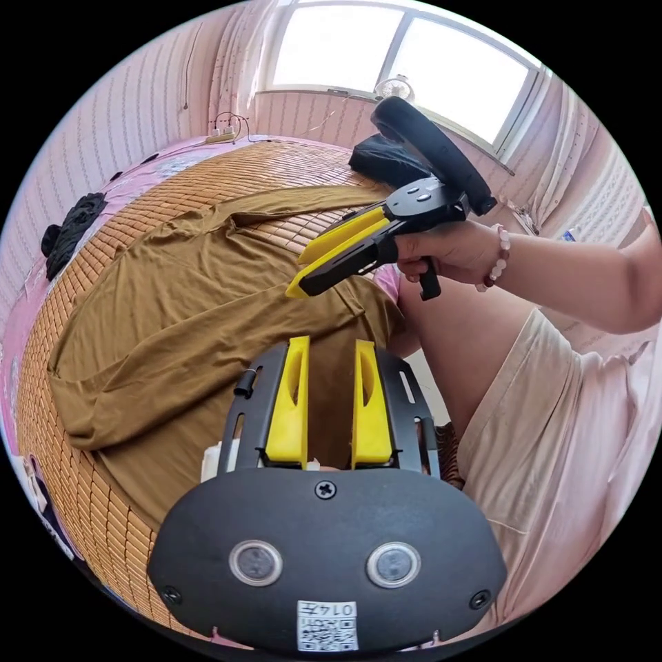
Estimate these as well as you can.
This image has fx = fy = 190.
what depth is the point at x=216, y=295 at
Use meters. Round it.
0.22 meters.
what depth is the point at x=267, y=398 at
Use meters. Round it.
0.08 meters.
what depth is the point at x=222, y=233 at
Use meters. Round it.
0.27 meters.
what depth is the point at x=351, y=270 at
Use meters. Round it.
0.13 meters.
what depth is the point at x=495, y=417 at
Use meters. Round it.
0.16 meters.
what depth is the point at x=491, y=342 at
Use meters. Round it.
0.19 meters.
